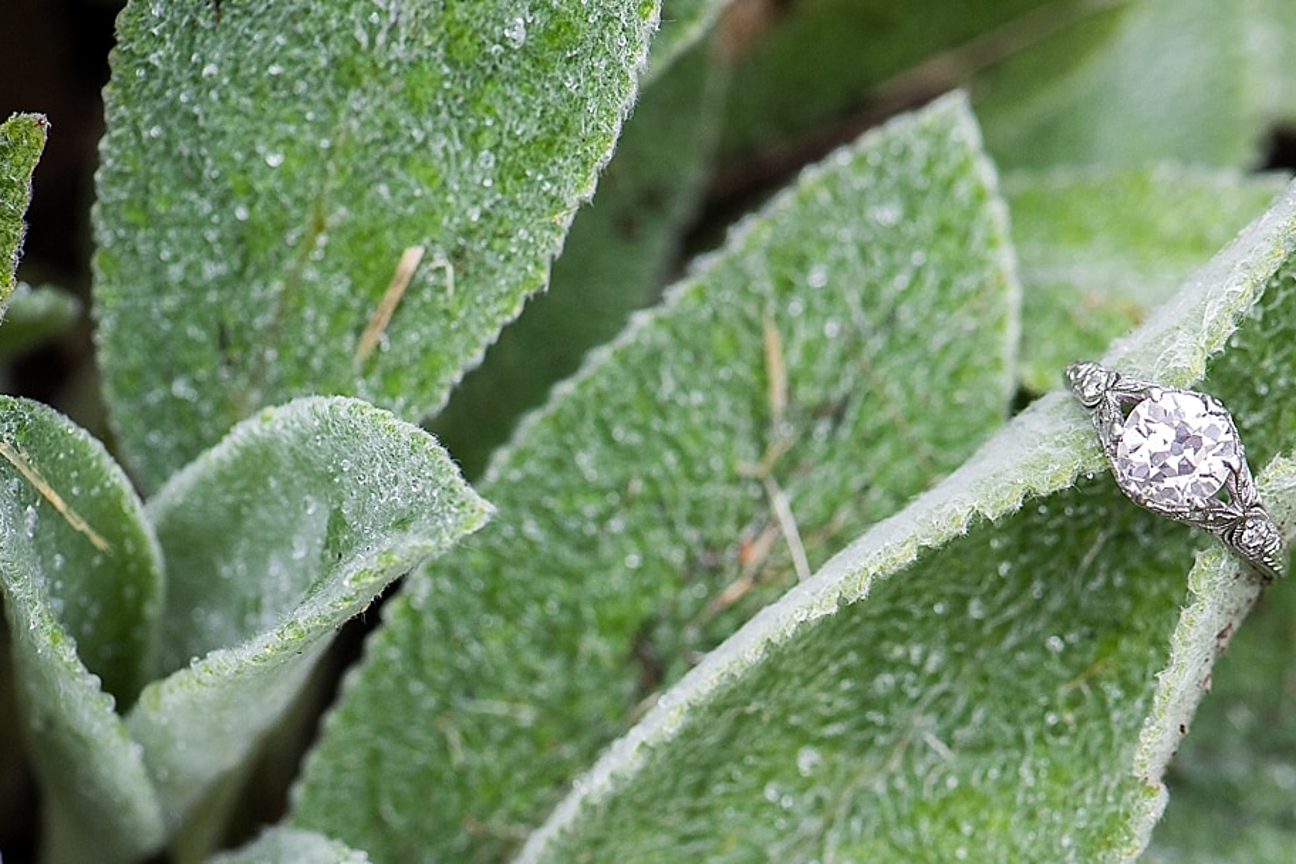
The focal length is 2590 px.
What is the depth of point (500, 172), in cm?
16.9
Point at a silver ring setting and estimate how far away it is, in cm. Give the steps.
Location: (1178, 459)
Opposite edges: (1072, 364), (1279, 554)
Size in pixels = √((1279 - 1072)² + (554 - 364)²) = 281 px
Physical size ≈ 1.7 cm
Depth = focal length · physical size / size in pixels = 2590 · 1.7 / 281 = 15.7 cm
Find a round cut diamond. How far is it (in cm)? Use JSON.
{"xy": [1174, 449], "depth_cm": 15.6}
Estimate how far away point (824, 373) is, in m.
0.18
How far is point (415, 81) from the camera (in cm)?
17.0
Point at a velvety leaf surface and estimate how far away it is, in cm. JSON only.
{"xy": [952, 711], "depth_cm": 17.2}
